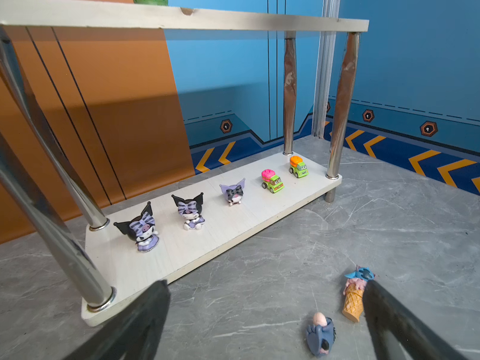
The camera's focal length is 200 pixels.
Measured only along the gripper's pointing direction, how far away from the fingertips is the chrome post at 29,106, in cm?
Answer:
21.0 centimetres
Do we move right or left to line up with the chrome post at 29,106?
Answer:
Left
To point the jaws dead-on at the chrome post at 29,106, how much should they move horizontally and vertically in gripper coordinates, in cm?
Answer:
Left 29.9 centimetres, then up 4.6 centimetres
